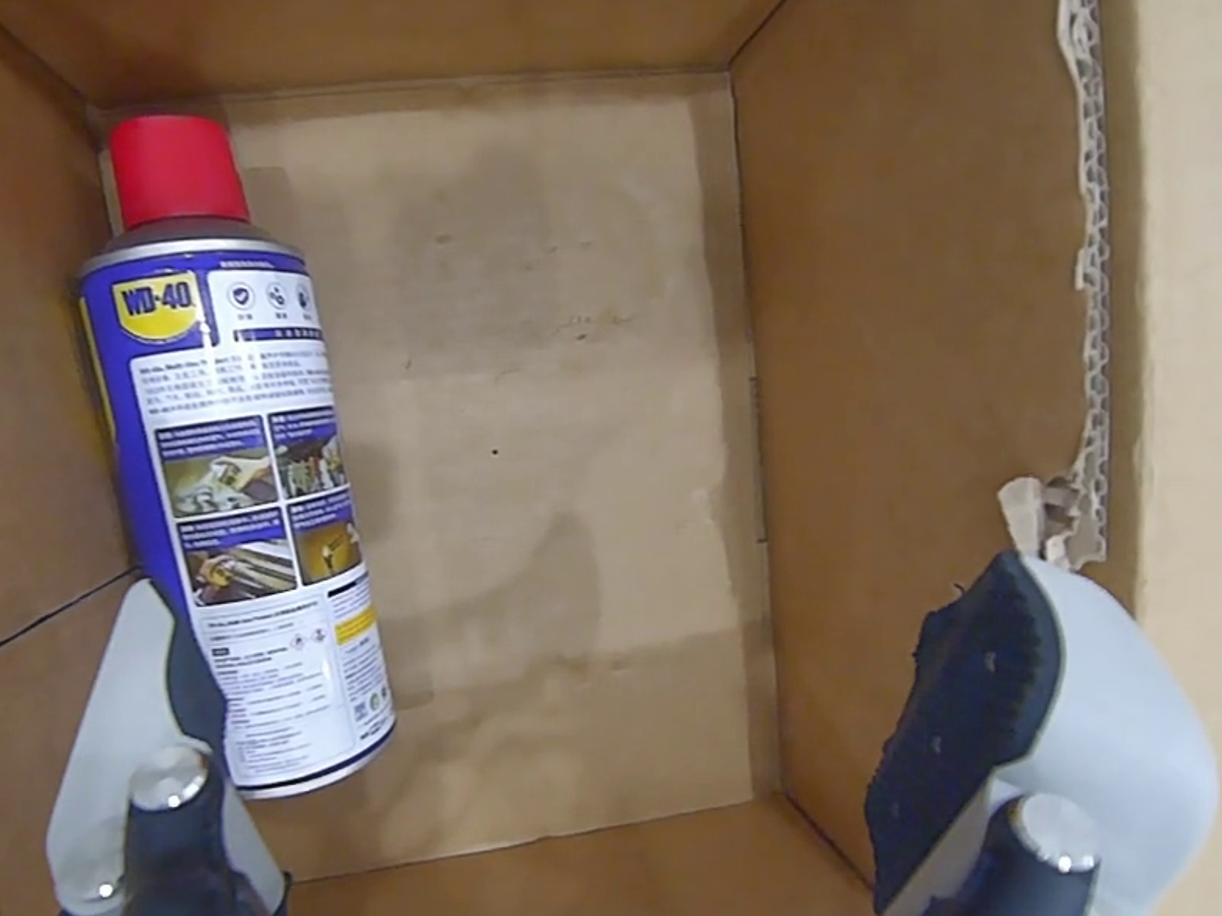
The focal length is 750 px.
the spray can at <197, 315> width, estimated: 6.0 centimetres
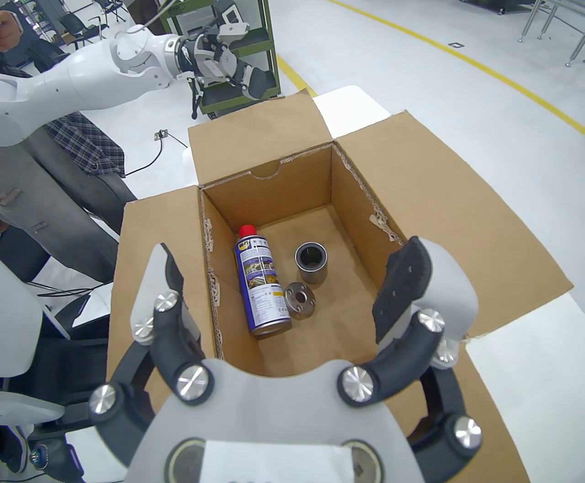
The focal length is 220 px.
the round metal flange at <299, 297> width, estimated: 5.0 centimetres
